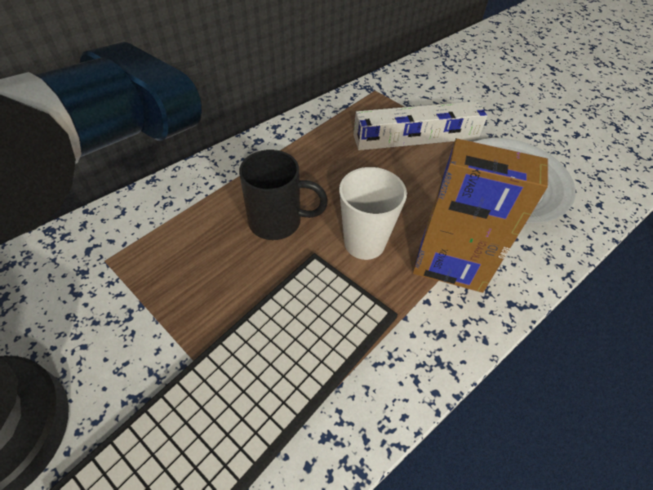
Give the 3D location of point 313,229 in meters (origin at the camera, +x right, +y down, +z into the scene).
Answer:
(-0.017, -0.020, 0.590)

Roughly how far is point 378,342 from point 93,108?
36.4cm

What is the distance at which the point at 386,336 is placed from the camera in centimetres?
49.8

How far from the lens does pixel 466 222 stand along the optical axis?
0.453 m

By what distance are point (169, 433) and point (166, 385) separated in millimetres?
49

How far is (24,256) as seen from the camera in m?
0.551

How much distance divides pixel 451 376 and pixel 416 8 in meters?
1.069

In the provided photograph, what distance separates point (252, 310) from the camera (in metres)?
0.497

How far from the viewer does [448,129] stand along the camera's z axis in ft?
2.254

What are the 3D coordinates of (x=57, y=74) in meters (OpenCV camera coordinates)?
(-0.224, -0.142, 0.363)

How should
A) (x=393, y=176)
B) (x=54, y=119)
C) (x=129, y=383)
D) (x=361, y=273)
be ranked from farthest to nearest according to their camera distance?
(x=361, y=273) > (x=393, y=176) > (x=129, y=383) > (x=54, y=119)

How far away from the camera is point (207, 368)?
452 mm

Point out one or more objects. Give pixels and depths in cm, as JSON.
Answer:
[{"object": "mug", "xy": [278, 203], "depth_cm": 52.3}, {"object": "keyboard", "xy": [243, 390], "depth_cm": 44.2}, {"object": "box", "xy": [479, 212], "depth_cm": 43.7}, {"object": "cup", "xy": [373, 199], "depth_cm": 55.4}]

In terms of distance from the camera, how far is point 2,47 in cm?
64.4

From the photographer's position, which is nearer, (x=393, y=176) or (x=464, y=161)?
(x=464, y=161)

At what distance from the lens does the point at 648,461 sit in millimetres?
1297

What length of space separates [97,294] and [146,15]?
507mm
